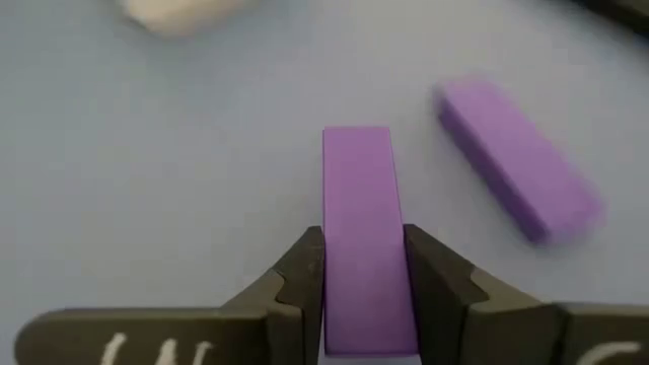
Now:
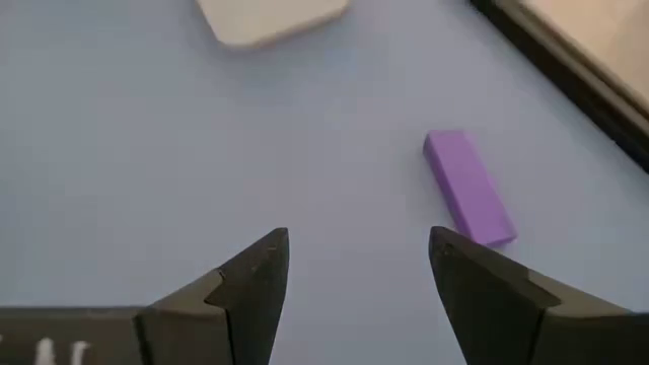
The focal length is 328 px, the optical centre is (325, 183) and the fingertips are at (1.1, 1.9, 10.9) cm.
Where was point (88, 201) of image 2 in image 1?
out of view
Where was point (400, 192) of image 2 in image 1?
[413, 171]
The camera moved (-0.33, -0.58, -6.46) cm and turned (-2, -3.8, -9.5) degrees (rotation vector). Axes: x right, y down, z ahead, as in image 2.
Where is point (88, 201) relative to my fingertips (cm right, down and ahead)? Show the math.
Same point in image 1: out of view, so can't triangulate
Depth by eye ≈ 21.6 cm
Right of the camera ≈ -15.8 cm
Down from the camera ≈ 1.2 cm
Offset = (right, down, depth) - fingertips = (-15.8, 1.2, 21.6) - (1.1, 1.9, 10.9) = (-16.9, -0.7, 10.7) cm
Is that point where the fingertips would close? no
